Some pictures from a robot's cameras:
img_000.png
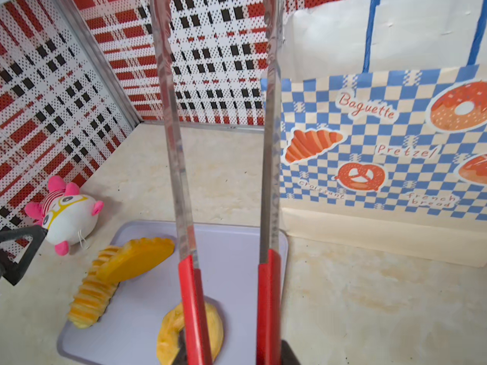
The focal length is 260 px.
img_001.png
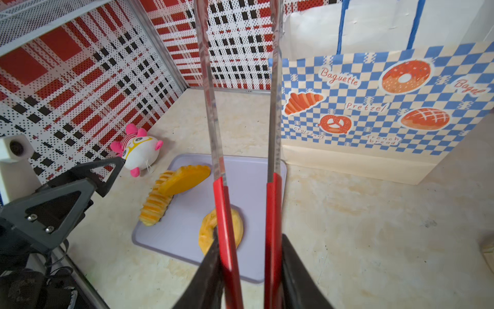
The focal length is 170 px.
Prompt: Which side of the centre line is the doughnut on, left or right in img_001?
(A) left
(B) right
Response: (B) right

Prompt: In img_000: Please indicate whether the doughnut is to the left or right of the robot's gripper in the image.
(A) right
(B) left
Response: (A) right

